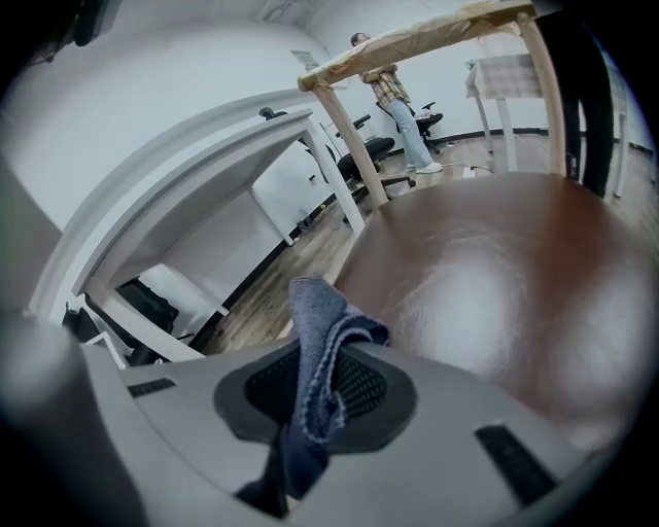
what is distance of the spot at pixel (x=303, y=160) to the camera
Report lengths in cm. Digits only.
158.2
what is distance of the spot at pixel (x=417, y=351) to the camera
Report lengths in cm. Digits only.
8.9
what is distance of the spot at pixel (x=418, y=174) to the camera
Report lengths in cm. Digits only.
127.0
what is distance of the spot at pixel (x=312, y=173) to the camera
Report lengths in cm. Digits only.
168.7
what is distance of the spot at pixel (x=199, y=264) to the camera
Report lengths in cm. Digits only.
108.0
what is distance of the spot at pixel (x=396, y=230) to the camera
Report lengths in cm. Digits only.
19.5
